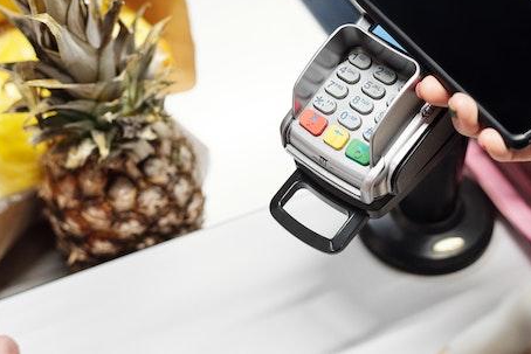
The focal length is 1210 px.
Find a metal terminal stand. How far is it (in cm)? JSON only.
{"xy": [435, 221], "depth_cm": 87.9}
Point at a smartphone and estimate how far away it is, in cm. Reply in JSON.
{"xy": [487, 37], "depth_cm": 79.0}
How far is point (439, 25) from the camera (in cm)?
79.6
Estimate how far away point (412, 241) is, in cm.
87.4
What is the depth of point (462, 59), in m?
0.78
